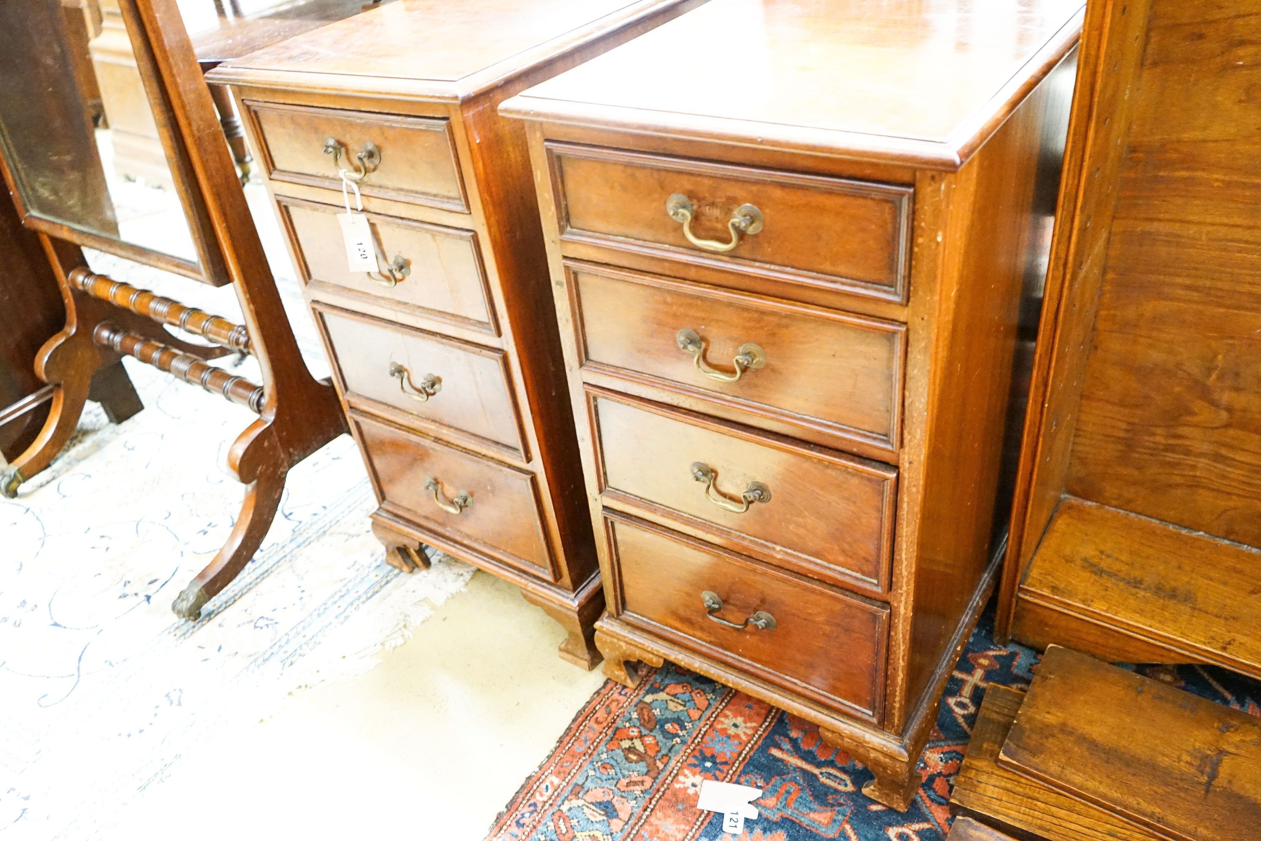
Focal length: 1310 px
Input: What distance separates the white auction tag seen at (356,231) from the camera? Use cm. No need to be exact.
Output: 156 cm
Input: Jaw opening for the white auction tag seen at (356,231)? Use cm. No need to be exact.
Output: 4 cm
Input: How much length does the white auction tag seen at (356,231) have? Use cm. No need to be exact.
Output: 12 cm
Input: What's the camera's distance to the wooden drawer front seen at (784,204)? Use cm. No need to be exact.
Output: 120 cm
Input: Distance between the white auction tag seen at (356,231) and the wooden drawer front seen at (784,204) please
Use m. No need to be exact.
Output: 0.59 m
